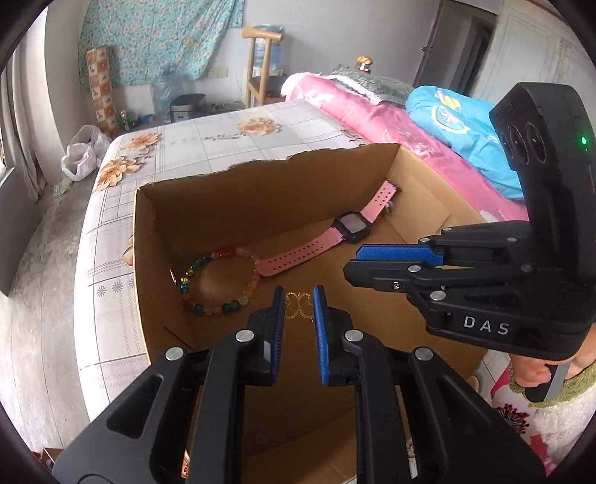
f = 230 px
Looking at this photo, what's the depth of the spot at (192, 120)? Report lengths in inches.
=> ~19.1 inches
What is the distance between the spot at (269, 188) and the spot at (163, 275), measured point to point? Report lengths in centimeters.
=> ~12.6 centimeters
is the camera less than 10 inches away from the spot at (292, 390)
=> yes
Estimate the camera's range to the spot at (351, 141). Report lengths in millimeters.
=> ~458 millimeters
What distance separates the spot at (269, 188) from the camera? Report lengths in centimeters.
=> ~21.7 centimeters
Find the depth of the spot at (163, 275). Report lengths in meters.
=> ~0.156 meters
